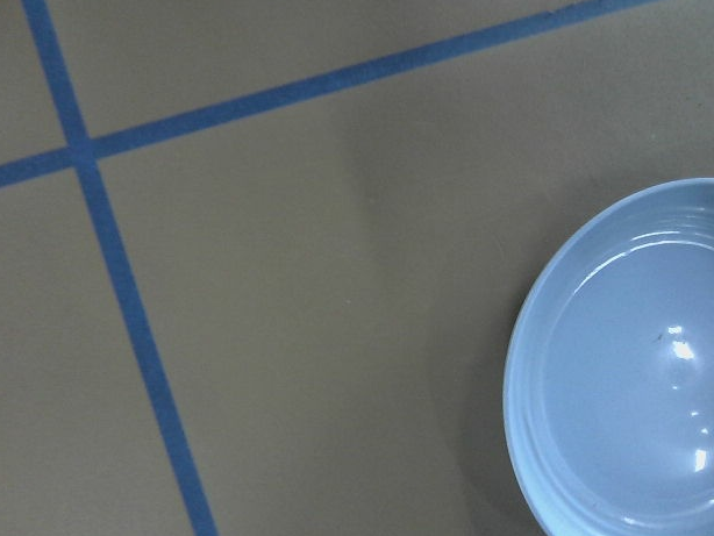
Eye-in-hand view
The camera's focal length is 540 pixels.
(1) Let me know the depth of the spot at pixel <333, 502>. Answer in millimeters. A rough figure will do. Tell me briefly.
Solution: It's roughly 252 mm from the lens.
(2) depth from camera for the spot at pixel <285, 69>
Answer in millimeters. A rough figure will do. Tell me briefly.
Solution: That's 248 mm.
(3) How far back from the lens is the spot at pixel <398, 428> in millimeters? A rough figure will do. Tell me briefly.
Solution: It's about 255 mm away.
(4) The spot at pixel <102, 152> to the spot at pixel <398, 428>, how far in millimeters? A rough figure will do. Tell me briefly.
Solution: Straight line: 183 mm.
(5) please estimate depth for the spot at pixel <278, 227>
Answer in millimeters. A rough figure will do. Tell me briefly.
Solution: It's about 248 mm away.
